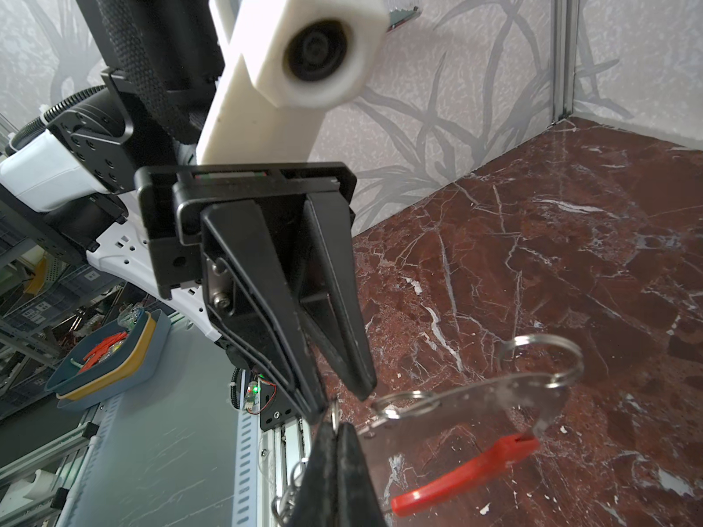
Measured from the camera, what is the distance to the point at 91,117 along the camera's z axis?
178 millimetres

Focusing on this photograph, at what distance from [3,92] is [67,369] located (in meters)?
0.570

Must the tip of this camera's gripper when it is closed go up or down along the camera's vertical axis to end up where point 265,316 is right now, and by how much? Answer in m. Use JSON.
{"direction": "up", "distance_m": 0.033}

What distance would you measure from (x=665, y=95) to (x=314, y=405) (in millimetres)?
771

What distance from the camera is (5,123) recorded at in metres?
0.486

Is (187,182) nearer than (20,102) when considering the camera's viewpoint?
Yes

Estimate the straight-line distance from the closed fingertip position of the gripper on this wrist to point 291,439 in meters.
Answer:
0.399

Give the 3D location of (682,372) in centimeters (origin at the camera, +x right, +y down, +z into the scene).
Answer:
(33.5, 10.4, 32.5)

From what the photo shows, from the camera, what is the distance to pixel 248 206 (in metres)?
0.114

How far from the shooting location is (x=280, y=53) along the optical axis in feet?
0.271

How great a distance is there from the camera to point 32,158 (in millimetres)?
220

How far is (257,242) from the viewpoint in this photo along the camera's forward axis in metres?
0.109

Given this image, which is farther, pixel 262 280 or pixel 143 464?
pixel 143 464

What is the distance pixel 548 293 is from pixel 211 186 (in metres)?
0.464

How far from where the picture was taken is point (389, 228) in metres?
0.679

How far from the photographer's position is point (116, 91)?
0.166 meters

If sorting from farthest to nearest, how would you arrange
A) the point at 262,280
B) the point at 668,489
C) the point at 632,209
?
the point at 632,209
the point at 668,489
the point at 262,280

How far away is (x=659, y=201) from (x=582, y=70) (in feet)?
1.156

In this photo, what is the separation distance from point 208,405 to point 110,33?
0.553 m

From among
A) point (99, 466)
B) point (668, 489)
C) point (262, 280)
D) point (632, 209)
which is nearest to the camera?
point (262, 280)

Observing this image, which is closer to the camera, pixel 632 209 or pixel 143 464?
pixel 632 209

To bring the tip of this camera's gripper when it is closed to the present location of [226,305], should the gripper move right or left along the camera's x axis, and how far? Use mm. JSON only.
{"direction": "left", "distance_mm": 51}

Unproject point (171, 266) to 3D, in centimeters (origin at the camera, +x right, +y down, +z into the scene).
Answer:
(-8.6, 0.1, 13.6)

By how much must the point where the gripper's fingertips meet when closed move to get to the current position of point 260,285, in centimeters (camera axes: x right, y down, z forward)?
(-2.5, -4.4, 1.0)

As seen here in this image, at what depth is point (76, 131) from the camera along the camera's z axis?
18.4 cm

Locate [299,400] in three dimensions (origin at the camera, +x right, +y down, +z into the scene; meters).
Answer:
(-0.019, 0.046, 0.105)

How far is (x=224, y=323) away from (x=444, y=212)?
0.578 m
